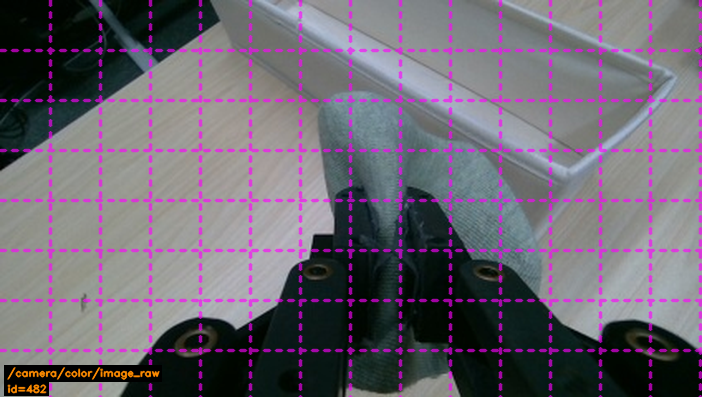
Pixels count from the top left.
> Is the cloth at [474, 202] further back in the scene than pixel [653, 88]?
No
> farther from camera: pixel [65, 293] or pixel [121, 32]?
Pixel [121, 32]
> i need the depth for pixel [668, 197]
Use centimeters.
27.4 centimetres
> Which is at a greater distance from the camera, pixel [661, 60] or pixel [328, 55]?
Pixel [661, 60]
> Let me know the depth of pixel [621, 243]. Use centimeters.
26.3 centimetres
